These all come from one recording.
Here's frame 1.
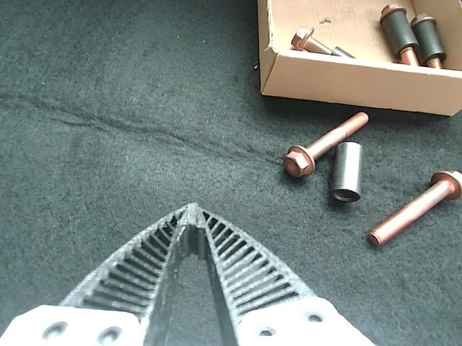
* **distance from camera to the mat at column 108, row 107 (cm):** 21.6
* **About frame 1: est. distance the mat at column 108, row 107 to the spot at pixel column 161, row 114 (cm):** 3.5
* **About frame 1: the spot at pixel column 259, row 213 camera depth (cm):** 19.9
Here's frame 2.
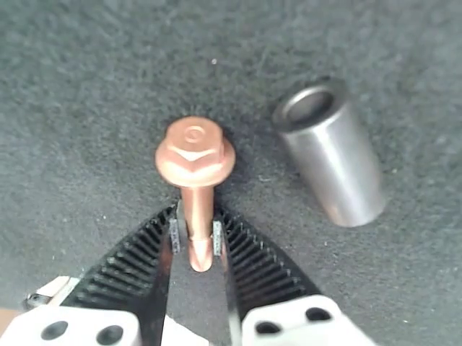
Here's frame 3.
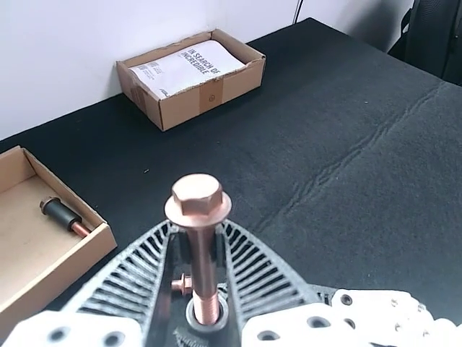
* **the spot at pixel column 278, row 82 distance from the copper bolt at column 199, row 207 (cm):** 45.7
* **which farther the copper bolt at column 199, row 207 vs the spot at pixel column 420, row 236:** spot at pixel column 420, row 236
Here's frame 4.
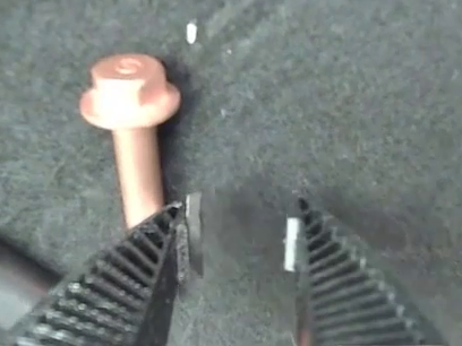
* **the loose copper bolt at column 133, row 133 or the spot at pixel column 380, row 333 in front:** spot at pixel column 380, row 333
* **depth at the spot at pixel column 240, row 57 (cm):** 11.8
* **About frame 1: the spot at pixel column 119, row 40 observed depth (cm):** 24.2
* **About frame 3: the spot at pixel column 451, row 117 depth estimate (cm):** 49.9
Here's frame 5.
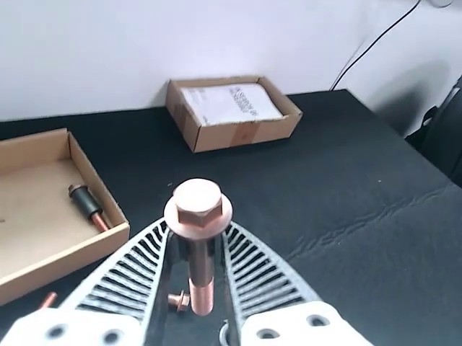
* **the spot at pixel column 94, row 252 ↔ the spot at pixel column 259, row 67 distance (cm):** 42.7
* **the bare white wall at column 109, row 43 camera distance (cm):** 41.3
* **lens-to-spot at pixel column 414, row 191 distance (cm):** 58.1
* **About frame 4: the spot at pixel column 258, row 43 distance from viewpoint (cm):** 11.6
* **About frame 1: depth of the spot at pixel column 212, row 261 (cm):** 10.8
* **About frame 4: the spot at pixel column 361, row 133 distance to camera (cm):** 12.8
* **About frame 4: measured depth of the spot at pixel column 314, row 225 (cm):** 11.4
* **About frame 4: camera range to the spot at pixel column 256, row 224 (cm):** 14.4
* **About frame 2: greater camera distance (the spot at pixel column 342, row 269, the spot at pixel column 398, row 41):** spot at pixel column 342, row 269
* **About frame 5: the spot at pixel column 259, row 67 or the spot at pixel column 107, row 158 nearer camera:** spot at pixel column 107, row 158
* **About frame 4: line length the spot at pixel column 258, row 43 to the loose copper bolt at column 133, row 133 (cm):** 3.6
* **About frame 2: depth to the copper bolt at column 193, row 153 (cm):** 8.8
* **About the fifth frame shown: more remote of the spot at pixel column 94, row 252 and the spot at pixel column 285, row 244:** spot at pixel column 285, row 244
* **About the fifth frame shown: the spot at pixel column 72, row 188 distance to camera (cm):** 35.1
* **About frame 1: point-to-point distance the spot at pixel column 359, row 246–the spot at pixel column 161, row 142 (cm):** 13.9
